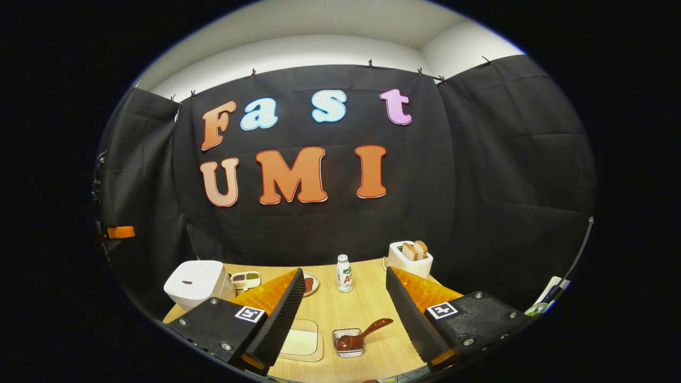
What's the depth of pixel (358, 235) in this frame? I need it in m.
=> I'd estimate 0.915m.
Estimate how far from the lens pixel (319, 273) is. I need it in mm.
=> Roughly 740mm.
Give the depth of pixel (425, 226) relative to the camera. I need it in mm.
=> Around 942mm.
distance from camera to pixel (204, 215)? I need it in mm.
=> It's about 830mm away.
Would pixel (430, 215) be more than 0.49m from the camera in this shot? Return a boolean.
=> true
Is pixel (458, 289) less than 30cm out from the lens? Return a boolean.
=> false
